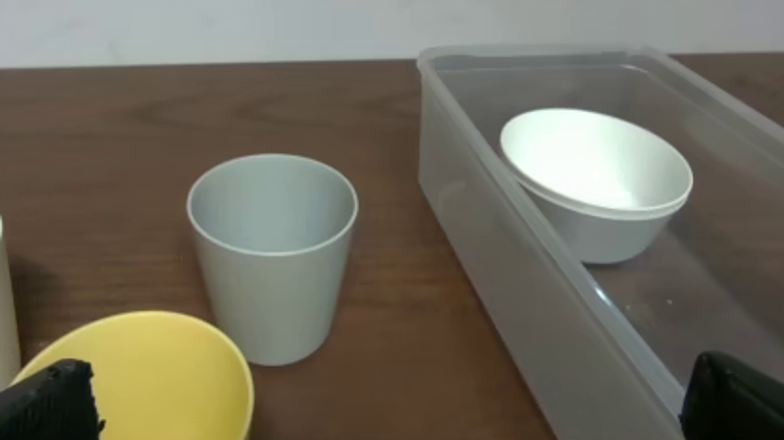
Only counting the approach direction, the white bowl at (604, 175) is forward of the fingertip plane by 12.0 in.
Measured from the fingertips, the container at (781, 270) is 13.4 in away.
In the end effector frame, the vertical misalignment between the approach axis and the yellow cup at (173, 393) is 4.2 in down.
